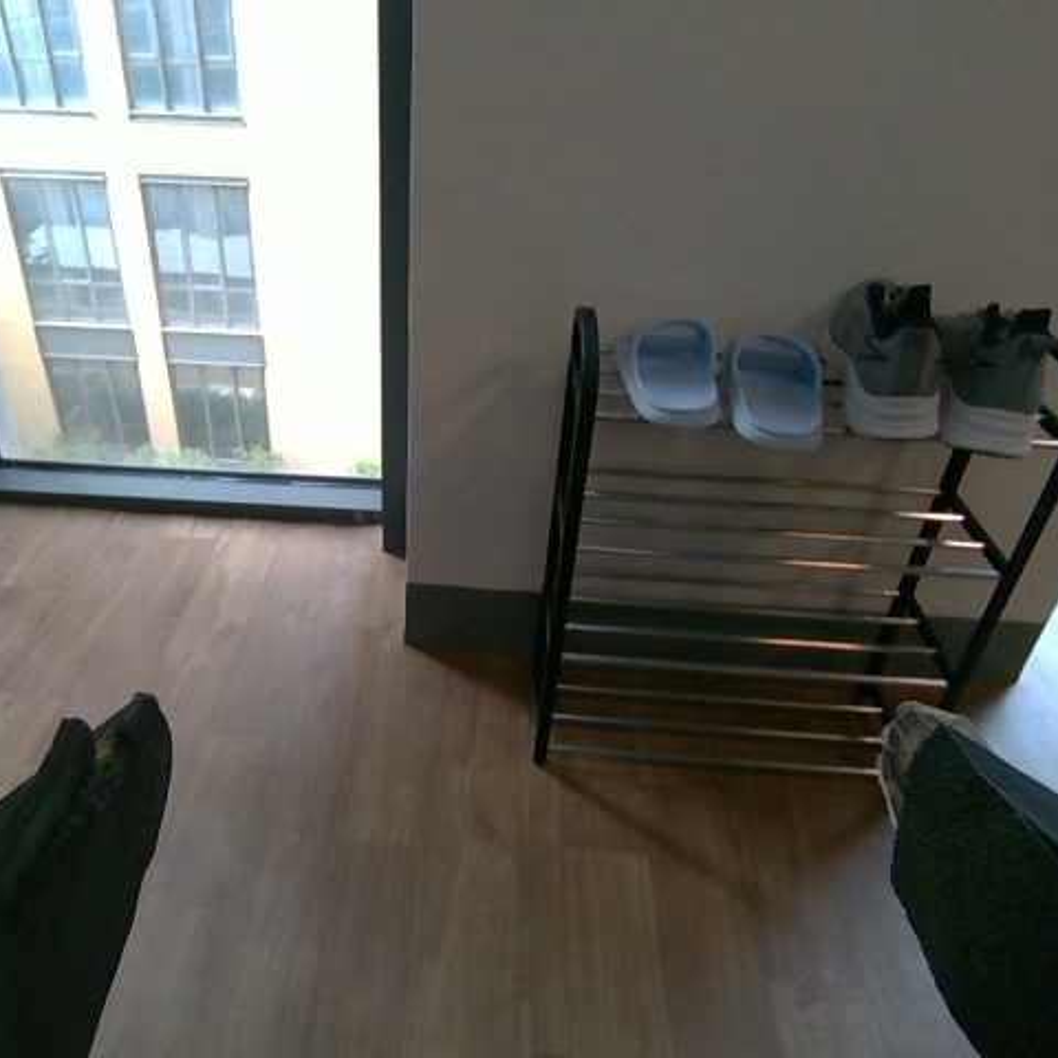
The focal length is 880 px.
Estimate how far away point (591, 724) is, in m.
1.10
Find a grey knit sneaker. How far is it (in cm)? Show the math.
Pixel: (878, 342)
Endpoints: (880, 281), (880, 437)
Apparent size = 437 − 281 = 156 px
Physical size ≈ 15.4 cm
Depth = focal length × physical size / apparent size = 880 × 15.4 / 156 = 86.9 cm
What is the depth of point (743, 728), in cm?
111.6
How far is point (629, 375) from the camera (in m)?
0.90
